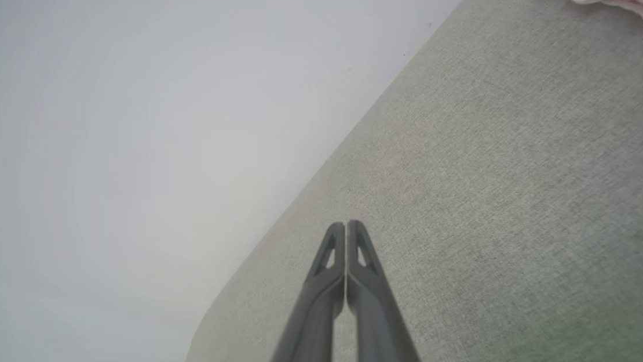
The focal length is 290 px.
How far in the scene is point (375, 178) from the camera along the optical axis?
27.8cm

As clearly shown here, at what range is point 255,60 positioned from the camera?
0.52m

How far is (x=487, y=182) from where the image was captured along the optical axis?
0.17 m

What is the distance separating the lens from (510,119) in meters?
0.18

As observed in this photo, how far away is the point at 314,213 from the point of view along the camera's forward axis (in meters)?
0.36

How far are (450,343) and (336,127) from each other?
0.51 meters

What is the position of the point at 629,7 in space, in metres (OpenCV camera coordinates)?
(0.172, -0.097, 0.141)

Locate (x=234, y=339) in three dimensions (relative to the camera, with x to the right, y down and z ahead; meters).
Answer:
(-0.114, 0.210, 0.386)

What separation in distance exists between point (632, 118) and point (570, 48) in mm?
69

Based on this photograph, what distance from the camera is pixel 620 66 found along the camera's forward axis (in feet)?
0.44

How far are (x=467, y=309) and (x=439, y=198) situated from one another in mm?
74

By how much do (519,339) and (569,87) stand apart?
0.14 m

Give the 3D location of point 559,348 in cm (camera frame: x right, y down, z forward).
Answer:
(9.9, 7.0, 11.0)

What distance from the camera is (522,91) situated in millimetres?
180

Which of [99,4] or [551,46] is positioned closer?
[551,46]

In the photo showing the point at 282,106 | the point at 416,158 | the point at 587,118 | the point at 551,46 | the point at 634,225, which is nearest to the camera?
the point at 634,225

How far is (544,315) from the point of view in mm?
119

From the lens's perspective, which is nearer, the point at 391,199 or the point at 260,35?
the point at 391,199

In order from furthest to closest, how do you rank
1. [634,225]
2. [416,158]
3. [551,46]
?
[416,158] > [551,46] > [634,225]

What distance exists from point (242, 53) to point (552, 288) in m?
0.53

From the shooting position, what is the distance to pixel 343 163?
14.38 inches

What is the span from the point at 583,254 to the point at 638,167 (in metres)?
0.04

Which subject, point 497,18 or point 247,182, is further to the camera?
point 247,182
